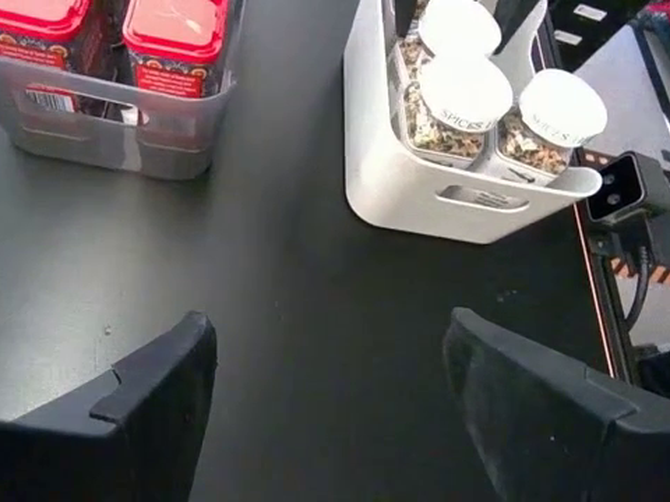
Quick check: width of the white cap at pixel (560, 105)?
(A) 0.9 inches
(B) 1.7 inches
(B) 1.7 inches
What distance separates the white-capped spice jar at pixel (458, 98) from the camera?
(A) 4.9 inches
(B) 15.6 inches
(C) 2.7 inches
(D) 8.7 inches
(D) 8.7 inches
